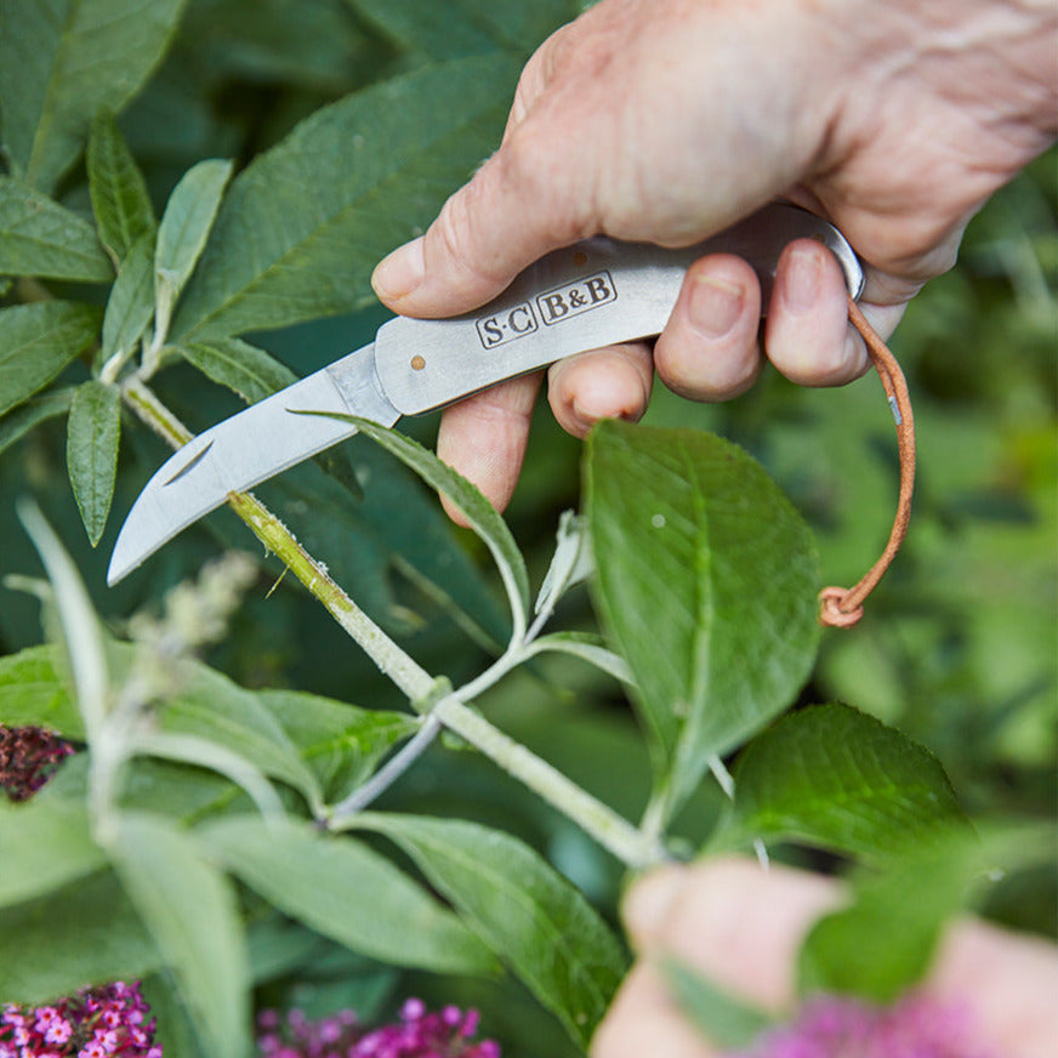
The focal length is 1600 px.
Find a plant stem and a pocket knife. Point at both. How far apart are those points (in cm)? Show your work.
Plant stem: at (413, 673), depth ≈ 29.2 cm
Pocket knife: at (453, 360), depth ≈ 33.6 cm
Gap across the image ≈ 6.2 cm
Depth gap = 33.6 - 29.2 = 4.4 cm
Distance = √(gap across the image² + depth gap²) = √(6.2² + 4.4²) = 7.6 cm
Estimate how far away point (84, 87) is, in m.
0.361
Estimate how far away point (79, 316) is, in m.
0.331
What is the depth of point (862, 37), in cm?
31.2
